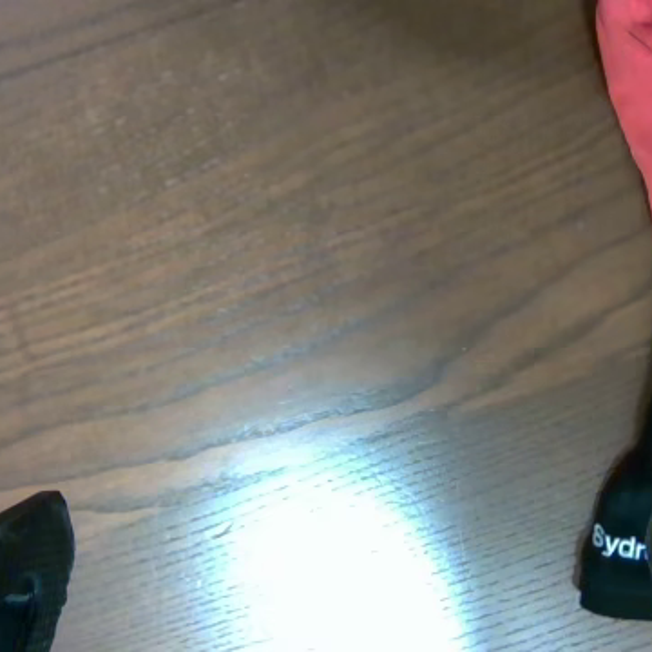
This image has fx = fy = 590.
<question>gripper cam: up or down to line up with the white logo?</question>
<answer>Down</answer>
<question>Please report the left/right offset of the white logo from the gripper. Measure in centimeters.</question>
<answer>11.6 cm right</answer>
<question>Find the distance between the white logo and the camera. Measure in centimeters.</question>
<answer>About 25.0 cm</answer>
